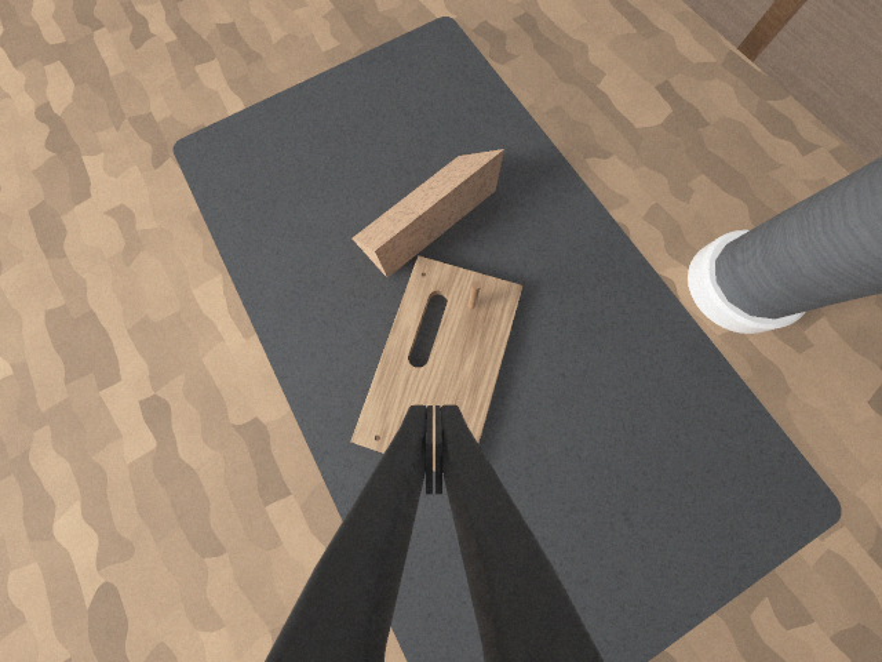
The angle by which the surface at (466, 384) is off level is 0 degrees.
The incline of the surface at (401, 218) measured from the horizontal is 44 degrees.
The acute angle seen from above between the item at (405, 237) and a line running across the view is 41 degrees.
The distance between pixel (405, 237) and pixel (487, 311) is 9.2 centimetres.
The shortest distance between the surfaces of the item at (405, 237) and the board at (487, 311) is 0.6 centimetres.
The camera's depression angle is 77 degrees.
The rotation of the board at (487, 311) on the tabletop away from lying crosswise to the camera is 72 degrees.
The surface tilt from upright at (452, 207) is 0 degrees.
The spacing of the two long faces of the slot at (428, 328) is 1.8 centimetres.
